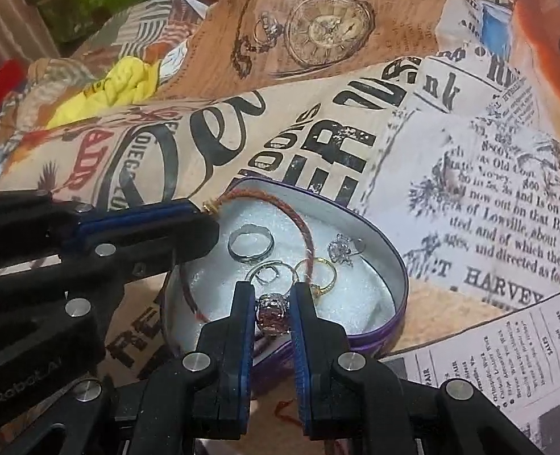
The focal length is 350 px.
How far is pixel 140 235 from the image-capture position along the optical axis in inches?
4.48

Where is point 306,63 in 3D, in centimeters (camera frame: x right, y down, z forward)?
(3.7, -21.3, 42.4)

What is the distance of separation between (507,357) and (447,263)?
58mm

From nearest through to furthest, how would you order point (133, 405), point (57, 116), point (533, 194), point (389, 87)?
1. point (133, 405)
2. point (533, 194)
3. point (389, 87)
4. point (57, 116)

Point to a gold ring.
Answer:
(323, 278)

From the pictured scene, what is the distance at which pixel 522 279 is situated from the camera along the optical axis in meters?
0.15

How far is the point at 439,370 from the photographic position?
135mm

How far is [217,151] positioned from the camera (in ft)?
0.85

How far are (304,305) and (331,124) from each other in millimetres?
145

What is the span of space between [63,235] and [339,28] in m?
0.44

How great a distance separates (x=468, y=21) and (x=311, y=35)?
216 mm

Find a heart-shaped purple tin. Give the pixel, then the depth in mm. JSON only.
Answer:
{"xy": [394, 310], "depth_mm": 130}

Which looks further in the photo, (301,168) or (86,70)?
(86,70)

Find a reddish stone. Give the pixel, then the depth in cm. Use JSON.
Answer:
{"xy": [273, 314], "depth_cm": 13.4}

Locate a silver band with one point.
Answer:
[252,243]

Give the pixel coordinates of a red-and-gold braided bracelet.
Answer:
(305,232)

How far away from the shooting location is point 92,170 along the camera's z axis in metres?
0.25

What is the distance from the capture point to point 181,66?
524 mm

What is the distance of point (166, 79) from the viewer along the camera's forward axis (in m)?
0.54

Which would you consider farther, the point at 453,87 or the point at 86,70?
the point at 86,70

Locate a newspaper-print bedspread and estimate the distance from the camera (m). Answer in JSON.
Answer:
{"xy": [505, 202], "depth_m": 0.173}

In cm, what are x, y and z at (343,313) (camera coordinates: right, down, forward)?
(2.6, 3.4, 13.7)

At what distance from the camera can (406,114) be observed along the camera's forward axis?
0.690ft
